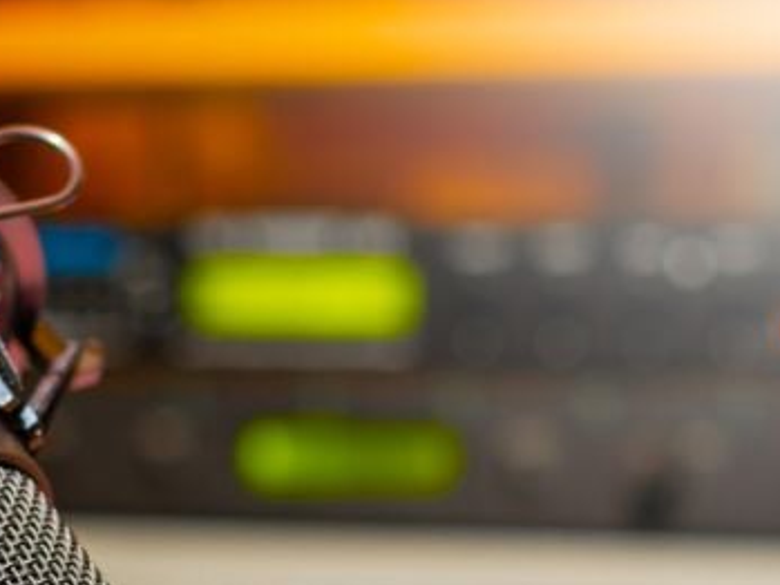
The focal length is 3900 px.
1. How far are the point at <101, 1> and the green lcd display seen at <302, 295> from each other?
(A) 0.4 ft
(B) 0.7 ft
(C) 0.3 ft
(A) 0.4 ft
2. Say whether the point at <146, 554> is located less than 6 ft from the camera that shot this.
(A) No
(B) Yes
(B) Yes
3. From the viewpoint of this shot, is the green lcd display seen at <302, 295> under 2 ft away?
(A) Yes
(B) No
(B) No
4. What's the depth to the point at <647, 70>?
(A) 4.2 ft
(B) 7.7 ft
(A) 4.2 ft
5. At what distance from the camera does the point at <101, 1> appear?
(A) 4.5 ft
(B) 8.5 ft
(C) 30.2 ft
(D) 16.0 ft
(A) 4.5 ft
